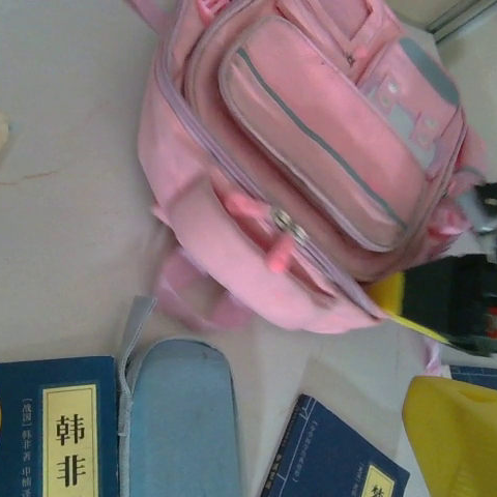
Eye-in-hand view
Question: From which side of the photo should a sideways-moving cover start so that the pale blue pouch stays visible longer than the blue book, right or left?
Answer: left

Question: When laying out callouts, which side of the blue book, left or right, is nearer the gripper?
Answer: right

